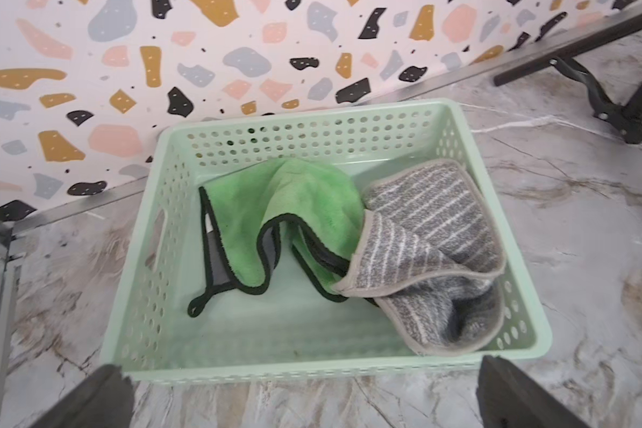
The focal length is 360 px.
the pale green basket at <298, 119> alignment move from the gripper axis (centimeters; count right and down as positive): [-0.7, 4.5]
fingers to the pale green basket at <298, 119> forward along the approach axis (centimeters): 32.4
